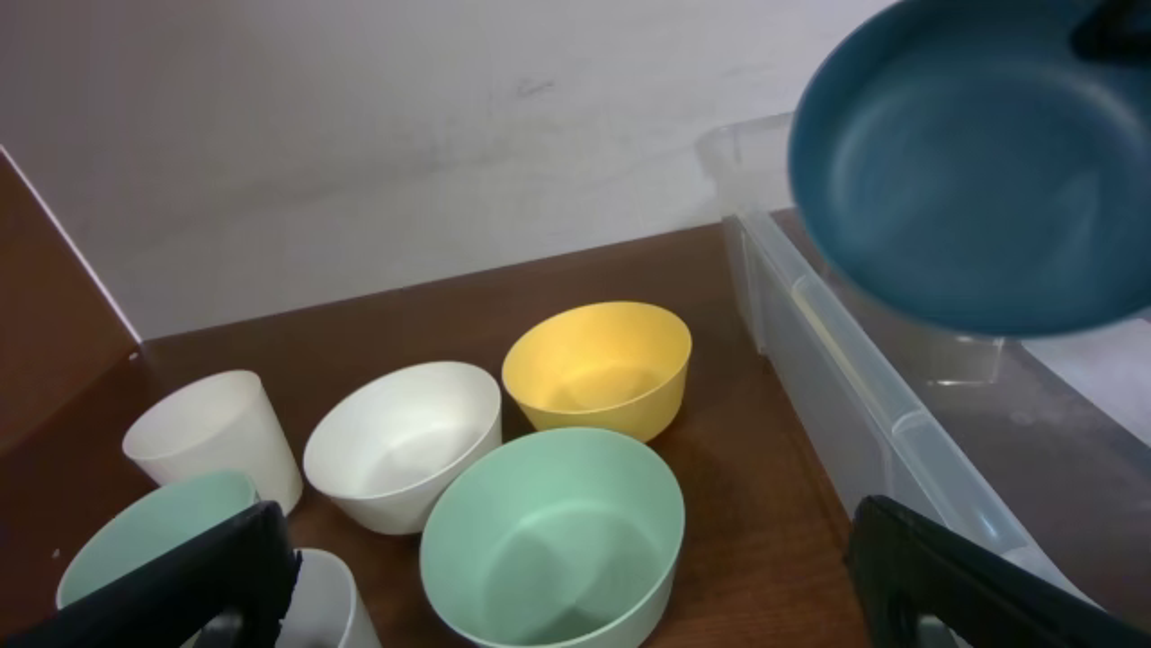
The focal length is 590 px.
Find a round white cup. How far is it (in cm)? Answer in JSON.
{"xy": [409, 431], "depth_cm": 39.3}
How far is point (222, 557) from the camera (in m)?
0.077
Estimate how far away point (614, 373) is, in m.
0.420
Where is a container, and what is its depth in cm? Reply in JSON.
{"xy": [597, 366], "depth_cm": 42.6}
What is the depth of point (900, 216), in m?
0.285
